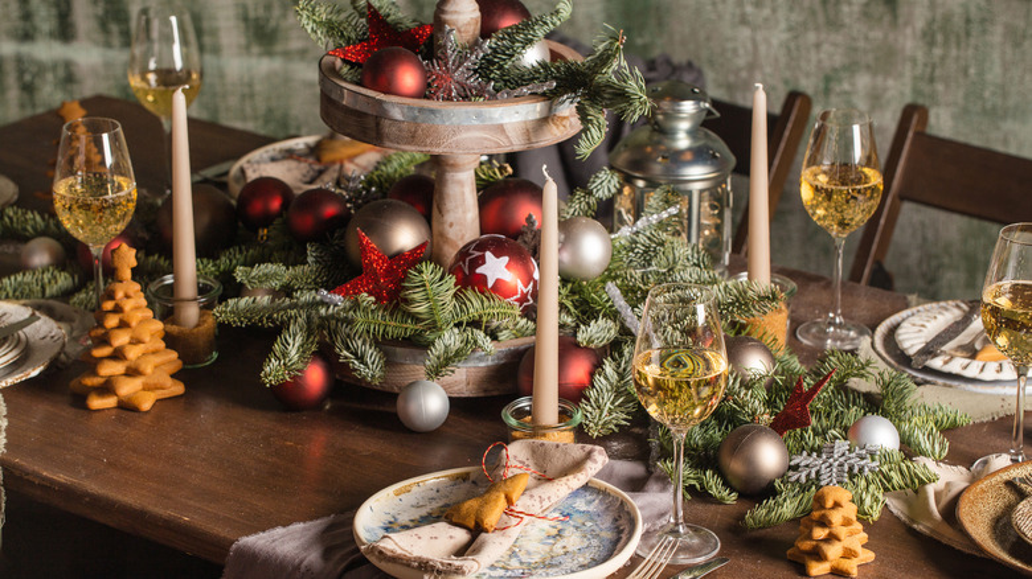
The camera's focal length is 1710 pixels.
Tell me if the gingerbread tree cookie at (127, 348) would slide into a 0.04m opening without touching the sides. (Y/N)
N
The wine glass at (680, 389) — how long is it? A rough figure will do.
Roughly 0.2m.
0.04m of clearance, enough for the wine glass at (680, 389)? (Y/N)
N
